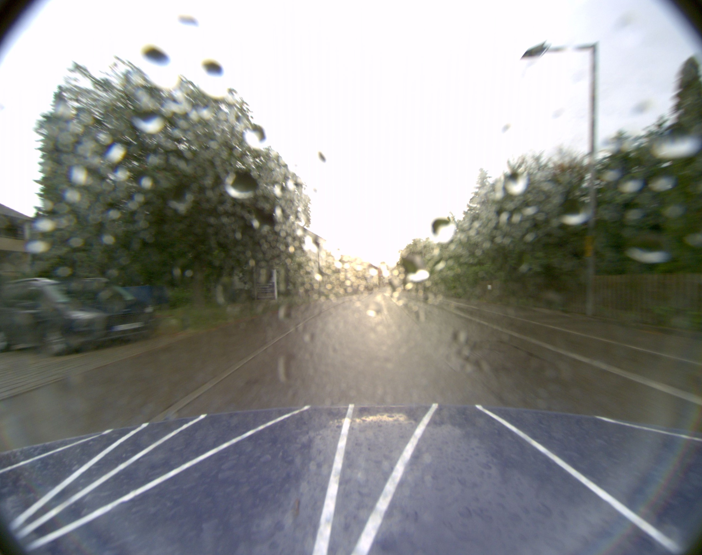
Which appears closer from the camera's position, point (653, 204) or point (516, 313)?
point (653, 204)

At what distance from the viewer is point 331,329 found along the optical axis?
26.6 ft

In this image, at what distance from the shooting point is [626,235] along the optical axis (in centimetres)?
759

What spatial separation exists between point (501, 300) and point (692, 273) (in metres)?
7.69

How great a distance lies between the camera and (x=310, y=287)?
22188 mm

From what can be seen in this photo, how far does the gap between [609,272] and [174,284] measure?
23072 millimetres

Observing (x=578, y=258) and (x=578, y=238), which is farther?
(x=578, y=258)

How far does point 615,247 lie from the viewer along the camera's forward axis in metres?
7.21

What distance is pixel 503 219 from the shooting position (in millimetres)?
9851

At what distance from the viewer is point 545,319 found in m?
9.04

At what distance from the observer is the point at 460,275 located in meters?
18.7

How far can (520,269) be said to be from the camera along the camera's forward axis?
860 centimetres

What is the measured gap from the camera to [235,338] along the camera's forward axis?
6.89 metres

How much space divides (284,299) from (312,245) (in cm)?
956

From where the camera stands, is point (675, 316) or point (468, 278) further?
point (468, 278)

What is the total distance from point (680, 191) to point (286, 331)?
10234 mm

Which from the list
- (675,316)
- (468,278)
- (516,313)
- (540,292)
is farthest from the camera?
(468,278)

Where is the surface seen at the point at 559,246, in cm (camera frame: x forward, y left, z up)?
(881, -745, 109)

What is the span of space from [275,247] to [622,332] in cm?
1069

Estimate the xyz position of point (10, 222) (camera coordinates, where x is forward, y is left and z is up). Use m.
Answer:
(21.34, 29.18, 4.70)

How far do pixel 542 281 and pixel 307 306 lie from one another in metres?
12.2

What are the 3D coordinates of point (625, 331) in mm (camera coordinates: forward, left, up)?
(6282, -7015, -1383)

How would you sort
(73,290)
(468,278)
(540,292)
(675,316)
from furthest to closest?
(468,278) → (540,292) → (73,290) → (675,316)
